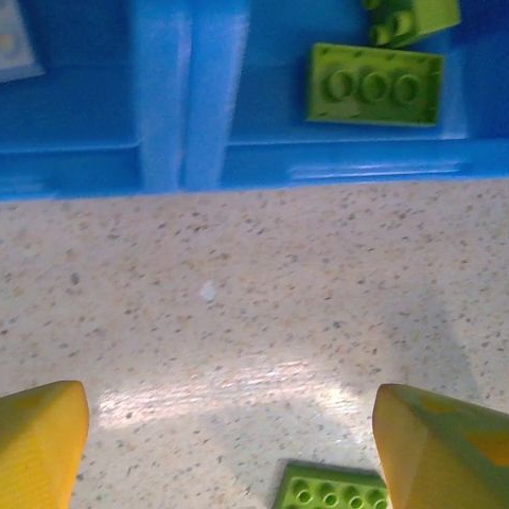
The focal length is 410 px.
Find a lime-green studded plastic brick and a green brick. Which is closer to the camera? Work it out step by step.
Lime-green studded plastic brick: pixel (366, 85), depth ≈ 18.5 cm
Green brick: pixel (306, 487), depth ≈ 22.3 cm
Depths: 18.5 < 22.3
Closer: lime-green studded plastic brick
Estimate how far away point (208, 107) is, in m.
0.100
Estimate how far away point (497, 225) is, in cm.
22.9
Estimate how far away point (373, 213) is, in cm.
21.5
